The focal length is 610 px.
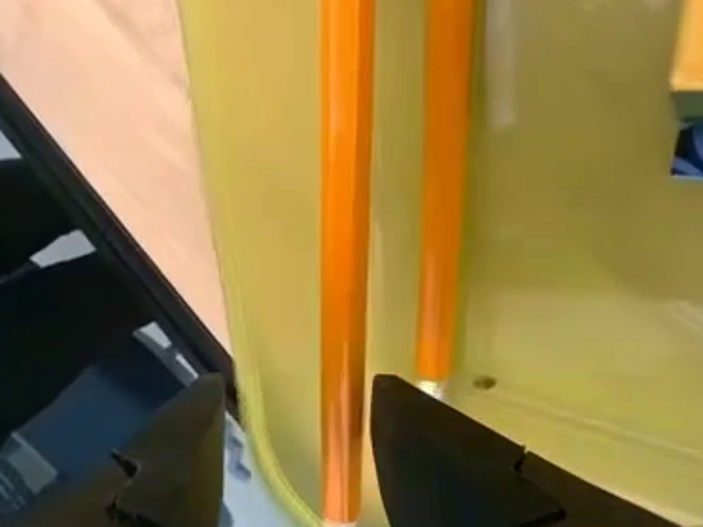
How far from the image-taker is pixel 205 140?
0.460ft

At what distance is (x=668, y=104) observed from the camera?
0.09 metres

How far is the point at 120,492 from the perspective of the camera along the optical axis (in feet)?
0.20

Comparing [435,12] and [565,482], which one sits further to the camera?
[435,12]

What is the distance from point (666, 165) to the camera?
9.8cm

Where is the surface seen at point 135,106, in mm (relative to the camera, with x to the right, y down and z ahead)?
(-55, -40, 150)

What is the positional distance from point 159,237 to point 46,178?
4.8 centimetres

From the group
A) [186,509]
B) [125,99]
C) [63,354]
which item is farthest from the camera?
[63,354]

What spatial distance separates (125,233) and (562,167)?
12.0 centimetres

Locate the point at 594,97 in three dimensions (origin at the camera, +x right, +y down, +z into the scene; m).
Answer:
(0.035, -0.024, 0.098)

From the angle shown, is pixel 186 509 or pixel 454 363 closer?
pixel 186 509

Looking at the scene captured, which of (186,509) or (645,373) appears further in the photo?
(645,373)

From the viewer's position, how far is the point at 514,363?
123mm

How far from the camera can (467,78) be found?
0.340 ft

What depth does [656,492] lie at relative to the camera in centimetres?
12.1

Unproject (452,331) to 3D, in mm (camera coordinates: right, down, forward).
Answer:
(19, 13, 123)

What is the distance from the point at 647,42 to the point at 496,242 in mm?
38

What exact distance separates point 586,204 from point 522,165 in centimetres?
1.2

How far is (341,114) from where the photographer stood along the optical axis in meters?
0.09

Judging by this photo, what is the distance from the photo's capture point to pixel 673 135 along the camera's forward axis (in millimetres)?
95

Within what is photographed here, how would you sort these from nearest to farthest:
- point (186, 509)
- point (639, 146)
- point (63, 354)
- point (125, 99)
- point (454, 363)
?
point (186, 509) < point (639, 146) < point (454, 363) < point (125, 99) < point (63, 354)
